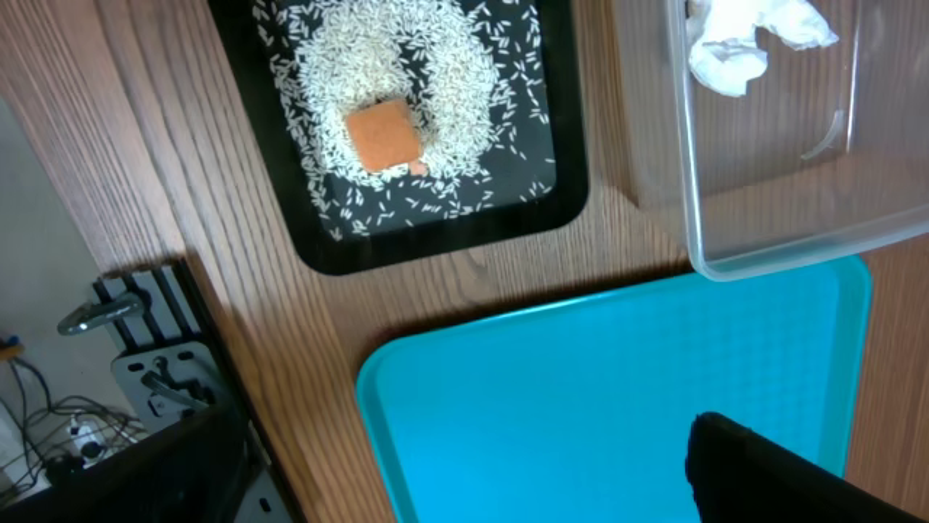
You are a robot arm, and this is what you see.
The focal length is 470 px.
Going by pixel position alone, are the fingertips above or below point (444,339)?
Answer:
below
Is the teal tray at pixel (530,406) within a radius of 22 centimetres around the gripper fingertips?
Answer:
no
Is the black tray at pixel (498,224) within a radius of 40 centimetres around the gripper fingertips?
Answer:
yes
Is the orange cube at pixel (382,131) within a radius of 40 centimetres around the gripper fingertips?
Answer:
yes
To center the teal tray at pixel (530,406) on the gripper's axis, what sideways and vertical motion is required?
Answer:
5.4 centimetres right, 20.9 centimetres down
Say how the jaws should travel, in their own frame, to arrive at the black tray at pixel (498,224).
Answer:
2.2 centimetres right, 4.8 centimetres down, 23.4 centimetres forward
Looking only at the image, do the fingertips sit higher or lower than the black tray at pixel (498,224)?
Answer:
lower
